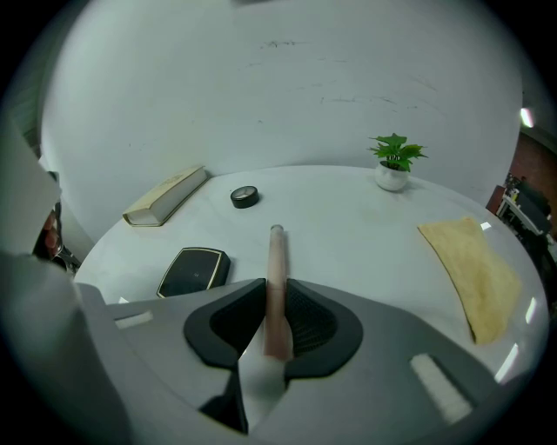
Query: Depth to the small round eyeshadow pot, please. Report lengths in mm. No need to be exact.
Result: 212 mm
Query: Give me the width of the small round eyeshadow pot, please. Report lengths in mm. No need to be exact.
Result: 47 mm
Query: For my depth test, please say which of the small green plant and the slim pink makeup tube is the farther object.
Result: the small green plant
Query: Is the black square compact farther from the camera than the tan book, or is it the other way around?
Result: the tan book
